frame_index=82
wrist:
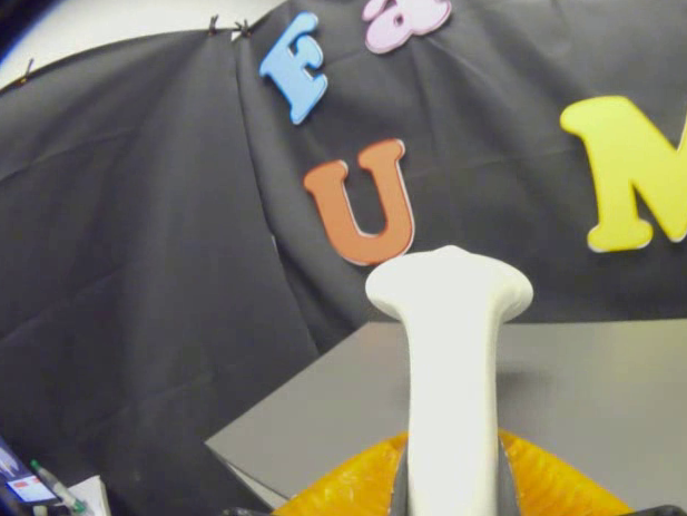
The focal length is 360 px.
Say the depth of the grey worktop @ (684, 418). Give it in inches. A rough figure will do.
5 inches
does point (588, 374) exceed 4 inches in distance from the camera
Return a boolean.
True
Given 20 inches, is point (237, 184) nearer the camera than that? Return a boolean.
False
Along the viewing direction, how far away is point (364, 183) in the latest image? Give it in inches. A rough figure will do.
30 inches
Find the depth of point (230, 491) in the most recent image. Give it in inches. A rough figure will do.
30 inches
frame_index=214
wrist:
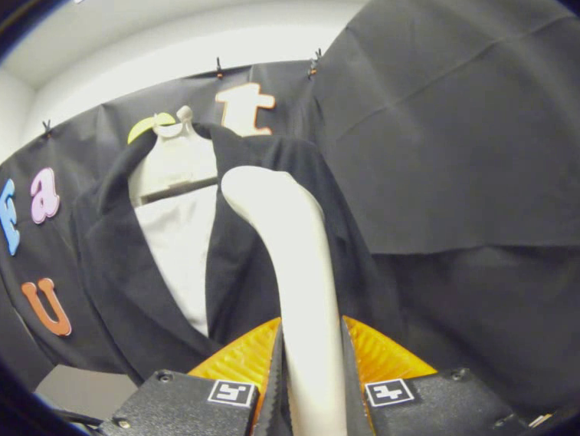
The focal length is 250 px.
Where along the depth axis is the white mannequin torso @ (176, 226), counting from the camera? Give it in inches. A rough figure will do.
11 inches
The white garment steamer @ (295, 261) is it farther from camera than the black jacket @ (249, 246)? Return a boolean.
False
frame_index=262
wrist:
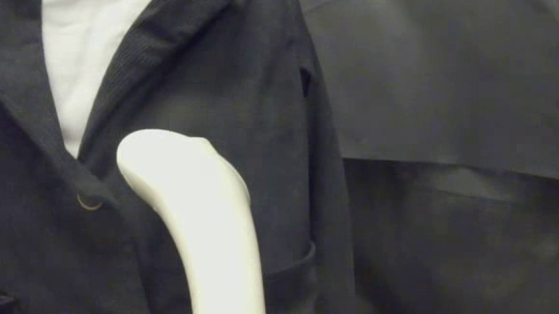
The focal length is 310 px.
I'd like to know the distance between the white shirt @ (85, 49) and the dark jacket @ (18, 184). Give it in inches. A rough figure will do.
5 inches
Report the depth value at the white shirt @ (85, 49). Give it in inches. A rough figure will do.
8 inches
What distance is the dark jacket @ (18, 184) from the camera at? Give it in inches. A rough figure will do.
6 inches
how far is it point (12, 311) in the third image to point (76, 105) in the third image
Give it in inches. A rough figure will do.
8 inches
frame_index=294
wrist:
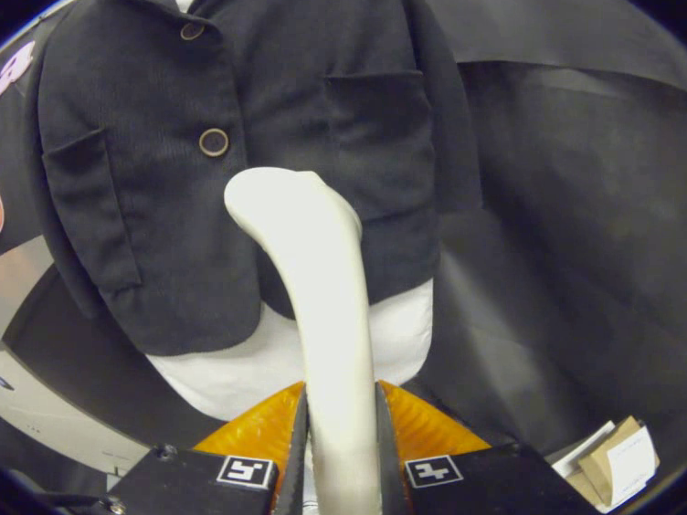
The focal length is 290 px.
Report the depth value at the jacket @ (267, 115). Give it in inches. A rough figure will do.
8 inches
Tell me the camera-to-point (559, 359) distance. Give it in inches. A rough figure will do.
21 inches
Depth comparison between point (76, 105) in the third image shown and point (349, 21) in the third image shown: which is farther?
Point (349, 21) in the third image shown
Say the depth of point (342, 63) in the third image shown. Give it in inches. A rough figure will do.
23 inches
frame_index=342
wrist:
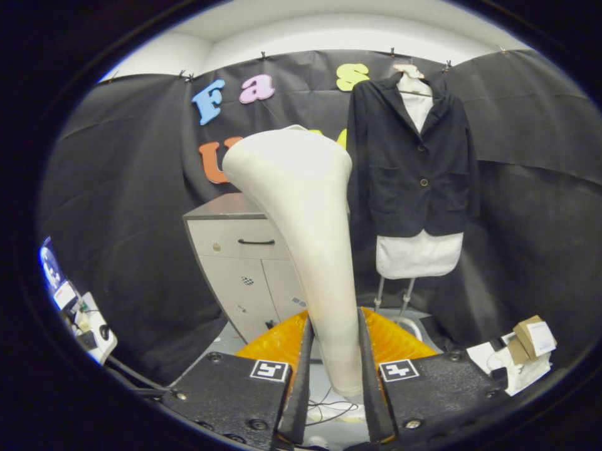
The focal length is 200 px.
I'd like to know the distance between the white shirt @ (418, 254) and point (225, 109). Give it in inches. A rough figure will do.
51 inches
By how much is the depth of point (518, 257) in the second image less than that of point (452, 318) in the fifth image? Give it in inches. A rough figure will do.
23 inches
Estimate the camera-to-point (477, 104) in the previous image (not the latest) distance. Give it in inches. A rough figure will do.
17 inches
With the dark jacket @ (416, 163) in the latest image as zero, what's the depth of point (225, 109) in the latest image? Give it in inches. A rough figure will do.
17 inches
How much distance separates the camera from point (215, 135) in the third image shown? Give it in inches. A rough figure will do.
10 inches
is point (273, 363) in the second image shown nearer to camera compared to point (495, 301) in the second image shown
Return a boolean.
True
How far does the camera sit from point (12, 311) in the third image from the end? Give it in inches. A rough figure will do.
6 inches
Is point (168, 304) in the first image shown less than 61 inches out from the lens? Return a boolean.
True
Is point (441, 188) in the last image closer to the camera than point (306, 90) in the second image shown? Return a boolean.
True
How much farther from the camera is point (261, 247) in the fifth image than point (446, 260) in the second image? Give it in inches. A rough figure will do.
6 inches
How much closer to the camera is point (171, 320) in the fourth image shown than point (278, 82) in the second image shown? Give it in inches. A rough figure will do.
24 inches
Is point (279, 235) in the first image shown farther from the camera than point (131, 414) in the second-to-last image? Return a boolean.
True
